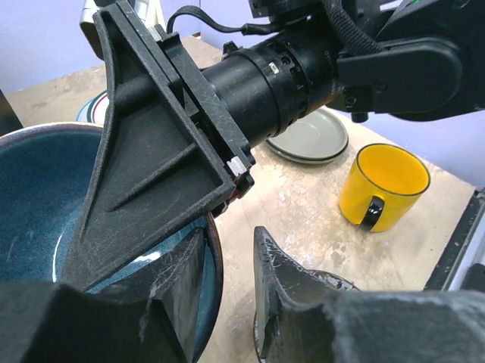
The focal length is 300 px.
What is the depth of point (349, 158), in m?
0.488
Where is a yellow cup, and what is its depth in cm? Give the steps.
Position in the image: (388, 179)
Endpoints: (349, 221), (407, 152)
Size in the image = √((407 − 349)² + (221 − 152)²) = 90 px
Real size ≈ 11.5 cm
Distance = focal length × real size ÷ size in the image = 300 × 11.5 ÷ 90 = 38.3 cm
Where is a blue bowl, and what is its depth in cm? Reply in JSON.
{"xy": [46, 159], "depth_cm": 15.4}
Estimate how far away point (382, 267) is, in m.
0.360
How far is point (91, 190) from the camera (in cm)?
12.6
